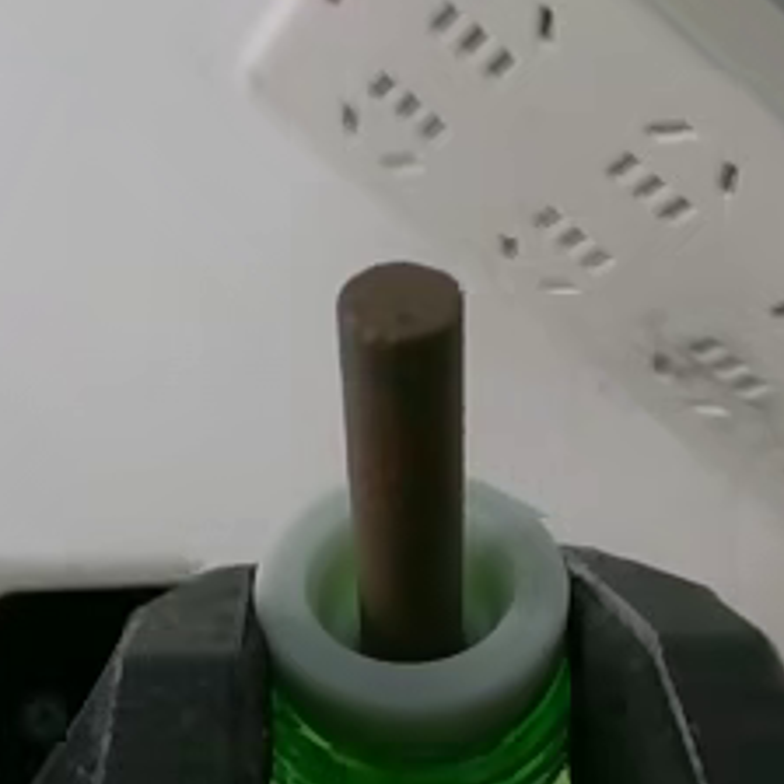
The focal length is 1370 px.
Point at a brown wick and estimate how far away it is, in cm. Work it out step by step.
Pixel: (400, 442)
Edge pixels: (400, 264), (400, 659)
Size in pixels = 659 − 264 = 395 px
Actual size ≈ 2.5 cm
Distance = focal length × actual size ÷ size in pixels = 1370 × 2.5 ÷ 395 = 8.7 cm
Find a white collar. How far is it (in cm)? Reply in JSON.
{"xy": [404, 698], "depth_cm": 8.4}
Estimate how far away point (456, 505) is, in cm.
8.5
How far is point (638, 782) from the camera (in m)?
0.079
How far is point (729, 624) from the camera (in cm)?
8.4
